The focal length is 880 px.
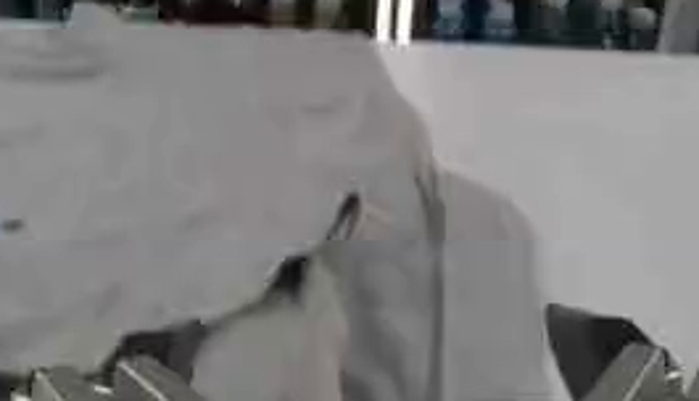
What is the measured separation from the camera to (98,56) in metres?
0.49

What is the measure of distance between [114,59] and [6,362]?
0.25m

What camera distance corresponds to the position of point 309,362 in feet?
0.95

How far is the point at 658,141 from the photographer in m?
0.45

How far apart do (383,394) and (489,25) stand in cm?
107.4

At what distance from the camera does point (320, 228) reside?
1.158ft

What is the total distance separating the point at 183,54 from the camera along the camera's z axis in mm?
504

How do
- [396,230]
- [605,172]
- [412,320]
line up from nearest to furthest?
[412,320] < [396,230] < [605,172]

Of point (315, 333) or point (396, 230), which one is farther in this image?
point (396, 230)

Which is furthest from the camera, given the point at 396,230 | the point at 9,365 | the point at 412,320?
the point at 396,230

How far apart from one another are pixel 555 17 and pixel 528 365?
105.8cm

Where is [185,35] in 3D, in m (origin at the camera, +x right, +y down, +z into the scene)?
(-0.099, -0.100, 0.526)

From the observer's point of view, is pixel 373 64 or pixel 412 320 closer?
pixel 412 320

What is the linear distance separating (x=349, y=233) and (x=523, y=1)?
1080 mm

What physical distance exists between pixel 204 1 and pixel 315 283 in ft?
3.42

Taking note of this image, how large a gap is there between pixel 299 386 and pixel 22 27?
343mm

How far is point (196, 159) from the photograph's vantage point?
1.309 feet

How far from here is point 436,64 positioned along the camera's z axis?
51.8 centimetres

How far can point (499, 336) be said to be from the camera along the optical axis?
1.012 ft

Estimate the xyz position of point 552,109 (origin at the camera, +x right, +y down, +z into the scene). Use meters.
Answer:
(0.111, -0.050, 0.473)

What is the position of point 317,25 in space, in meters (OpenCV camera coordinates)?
(-0.047, -0.265, 1.308)

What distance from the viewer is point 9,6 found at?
1.31 m

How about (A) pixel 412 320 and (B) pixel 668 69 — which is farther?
(B) pixel 668 69
